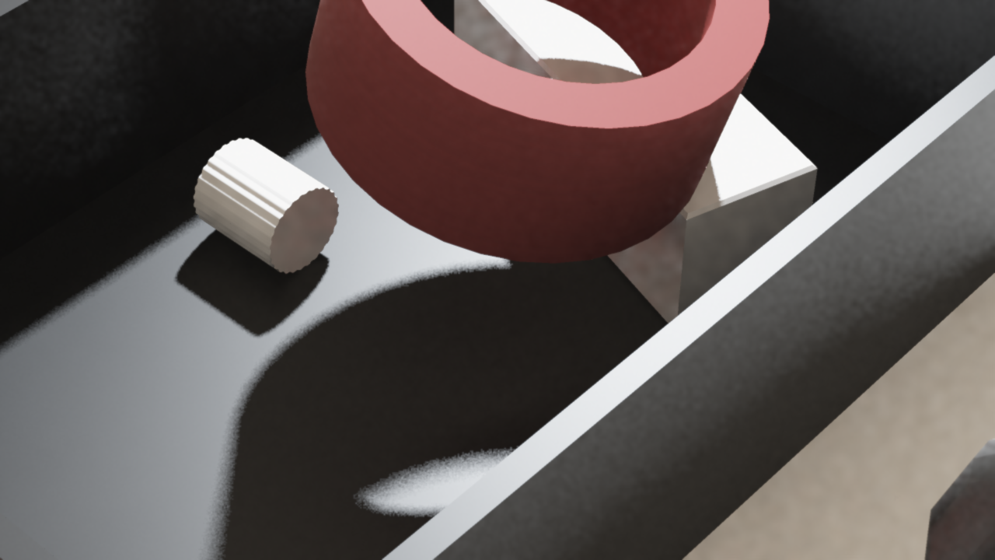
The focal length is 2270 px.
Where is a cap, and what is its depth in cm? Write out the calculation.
Position in the image: (266, 205)
Edges: (206, 164), (325, 243)
Span in the image = √((325 - 206)² + (243 - 164)²) = 143 px
True span ≈ 3.7 cm
Distance = focal length × true span / span in the image = 2270 × 3.7 / 143 = 58.7 cm
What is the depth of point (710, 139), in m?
0.525
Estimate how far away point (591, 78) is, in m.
0.586
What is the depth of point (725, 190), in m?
0.555
